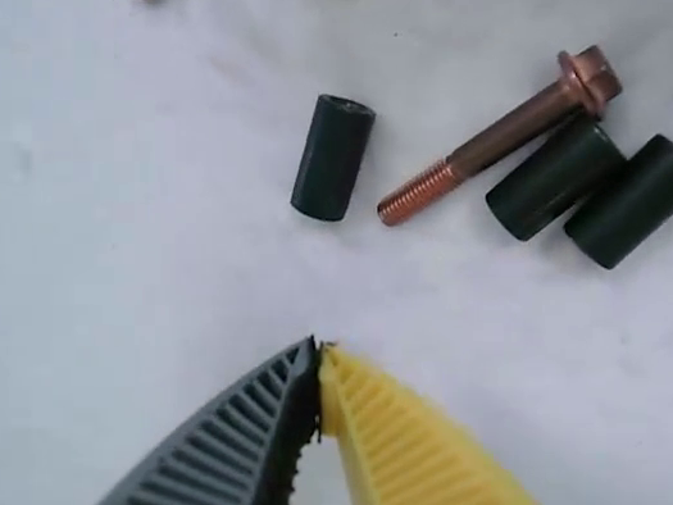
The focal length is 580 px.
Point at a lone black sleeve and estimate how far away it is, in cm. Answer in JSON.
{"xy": [332, 157], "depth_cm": 17.3}
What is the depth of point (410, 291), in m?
0.193
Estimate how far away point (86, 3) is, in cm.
20.3
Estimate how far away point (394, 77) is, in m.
0.175
